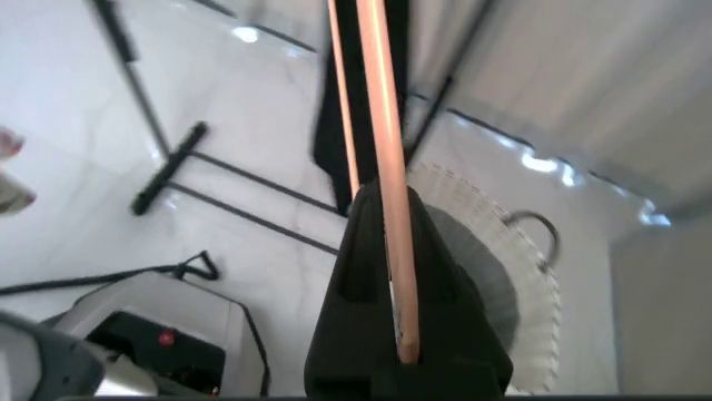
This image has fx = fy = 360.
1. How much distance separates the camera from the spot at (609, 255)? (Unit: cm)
Estimated at 141.4 cm.
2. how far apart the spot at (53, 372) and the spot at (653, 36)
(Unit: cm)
It comes to 154.7 cm.
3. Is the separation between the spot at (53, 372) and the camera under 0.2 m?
no
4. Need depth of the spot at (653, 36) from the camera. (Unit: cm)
Close to 107.1 cm.
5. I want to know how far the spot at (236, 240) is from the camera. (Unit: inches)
46.1 in from the camera.
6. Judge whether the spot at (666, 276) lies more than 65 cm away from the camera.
yes
